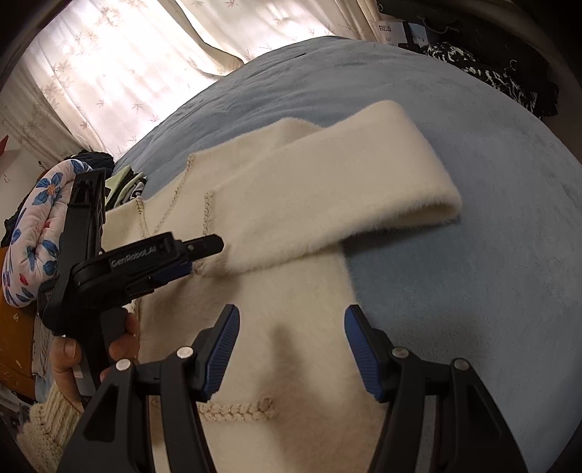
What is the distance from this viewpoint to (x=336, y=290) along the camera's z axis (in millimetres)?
158

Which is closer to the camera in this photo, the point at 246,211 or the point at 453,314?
the point at 453,314

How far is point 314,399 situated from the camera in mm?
121

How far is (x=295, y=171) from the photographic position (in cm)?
21.7

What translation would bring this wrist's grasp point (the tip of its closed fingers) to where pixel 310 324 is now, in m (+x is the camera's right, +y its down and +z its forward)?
(0.012, 0.015, 0.023)

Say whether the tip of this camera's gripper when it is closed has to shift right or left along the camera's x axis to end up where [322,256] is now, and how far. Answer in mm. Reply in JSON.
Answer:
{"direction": "right", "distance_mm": 23}

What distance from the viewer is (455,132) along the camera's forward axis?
0.599ft

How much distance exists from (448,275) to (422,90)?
1.016 ft

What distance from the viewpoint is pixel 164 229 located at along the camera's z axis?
30.9 centimetres

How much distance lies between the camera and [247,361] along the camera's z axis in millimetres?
153

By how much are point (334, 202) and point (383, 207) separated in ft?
0.141

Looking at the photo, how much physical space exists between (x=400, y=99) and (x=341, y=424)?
0.390m

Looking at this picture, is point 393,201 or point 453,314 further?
point 393,201

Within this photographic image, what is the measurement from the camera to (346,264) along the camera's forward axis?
0.551ft

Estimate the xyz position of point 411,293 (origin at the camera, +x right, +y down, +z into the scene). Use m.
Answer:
(0.082, 0.030, 0.136)

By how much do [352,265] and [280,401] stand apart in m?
0.114

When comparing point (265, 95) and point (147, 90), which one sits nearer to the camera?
point (265, 95)

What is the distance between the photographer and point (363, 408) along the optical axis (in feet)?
0.348

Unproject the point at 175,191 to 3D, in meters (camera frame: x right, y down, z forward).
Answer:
(-0.212, -0.109, 0.357)

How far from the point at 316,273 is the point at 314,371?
0.073m

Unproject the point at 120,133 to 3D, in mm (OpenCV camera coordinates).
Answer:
(-1035, -710, 904)

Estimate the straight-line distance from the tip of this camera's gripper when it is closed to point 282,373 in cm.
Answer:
5.1

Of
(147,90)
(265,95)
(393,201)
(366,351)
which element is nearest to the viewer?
(366,351)

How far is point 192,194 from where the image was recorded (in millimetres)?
319

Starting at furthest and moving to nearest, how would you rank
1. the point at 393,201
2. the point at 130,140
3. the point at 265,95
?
1. the point at 130,140
2. the point at 265,95
3. the point at 393,201

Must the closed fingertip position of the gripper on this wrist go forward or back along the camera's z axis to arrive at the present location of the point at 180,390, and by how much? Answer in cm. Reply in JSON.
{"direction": "back", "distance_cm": 7.6}

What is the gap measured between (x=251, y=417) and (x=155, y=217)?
367 millimetres
